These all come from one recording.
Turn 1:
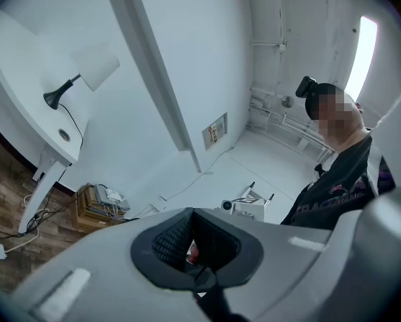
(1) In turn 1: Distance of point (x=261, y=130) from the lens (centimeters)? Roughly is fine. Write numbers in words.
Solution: Two hundred twenty-six centimetres.
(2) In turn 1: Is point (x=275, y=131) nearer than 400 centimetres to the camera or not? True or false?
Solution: True.
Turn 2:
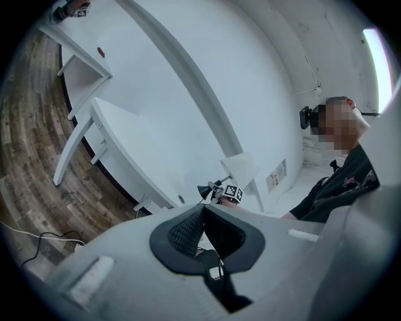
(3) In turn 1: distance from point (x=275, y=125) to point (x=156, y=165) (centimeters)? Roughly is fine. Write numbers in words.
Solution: Two hundred thirty-one centimetres.
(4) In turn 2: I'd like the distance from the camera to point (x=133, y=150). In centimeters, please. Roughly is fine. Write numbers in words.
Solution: Thirty-nine centimetres.
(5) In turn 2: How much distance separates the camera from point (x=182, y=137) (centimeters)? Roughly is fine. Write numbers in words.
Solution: Ninety-four centimetres.
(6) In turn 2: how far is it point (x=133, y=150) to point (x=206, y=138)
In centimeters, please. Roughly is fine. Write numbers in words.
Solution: Seventy-three centimetres.
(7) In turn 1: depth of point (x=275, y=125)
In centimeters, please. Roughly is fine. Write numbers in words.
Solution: One hundred ninety-four centimetres.
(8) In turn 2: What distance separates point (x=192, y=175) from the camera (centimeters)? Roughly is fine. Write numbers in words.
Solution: One hundred seven centimetres.
